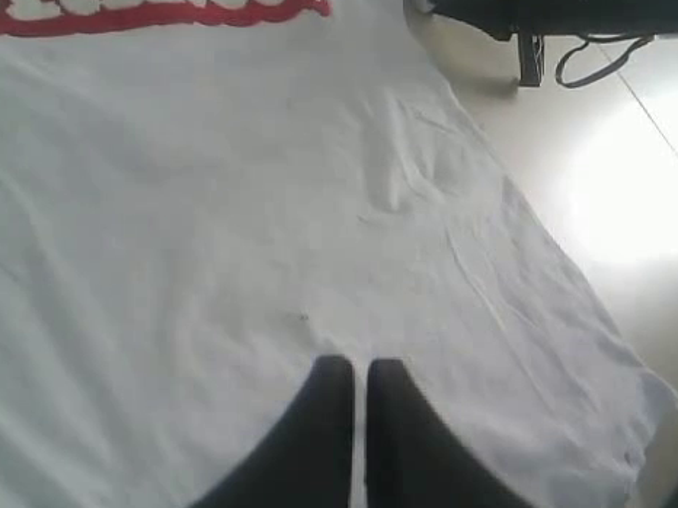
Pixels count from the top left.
measured distance pixel x=381, y=457 to pixel x=274, y=8 (inches) = 17.7
viewer distance to pixel x=58, y=242 (inches) = 12.8
pixel x=312, y=435/pixel x=169, y=12 farther from lens = pixel x=169, y=12
depth to pixel x=381, y=457 (inches) = 3.3
depth of pixel x=274, y=8 (inches) = 19.3
pixel x=178, y=98 ↔ pixel x=58, y=242 distance (inches) = 4.7
Distance (pixel x=169, y=12, pixel x=312, y=435) (inches) = 15.3
pixel x=93, y=329 or pixel x=178, y=98 farther away = pixel x=178, y=98
